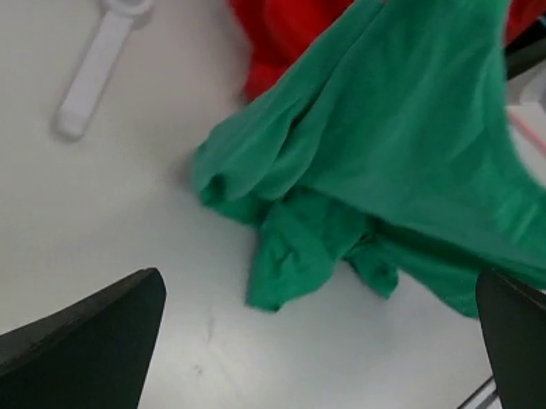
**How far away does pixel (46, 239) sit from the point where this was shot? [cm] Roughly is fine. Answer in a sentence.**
From the viewpoint of this photo, pixel (46, 239) is 56 cm away.

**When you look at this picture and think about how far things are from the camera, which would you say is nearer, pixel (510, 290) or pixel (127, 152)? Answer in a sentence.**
Of pixel (510, 290) and pixel (127, 152), the lower depth value goes to pixel (510, 290).

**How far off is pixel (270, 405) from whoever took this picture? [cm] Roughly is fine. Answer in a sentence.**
Seen from the camera, pixel (270, 405) lies at a depth of 56 cm.

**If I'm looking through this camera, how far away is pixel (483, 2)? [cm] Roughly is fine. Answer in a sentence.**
The range from the camera to pixel (483, 2) is 21 cm.

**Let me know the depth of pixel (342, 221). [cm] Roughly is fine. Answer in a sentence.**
Pixel (342, 221) sits 57 cm from the camera.

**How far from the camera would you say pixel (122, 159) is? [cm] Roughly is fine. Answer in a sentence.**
From where the picture was taken, pixel (122, 159) is about 60 cm away.

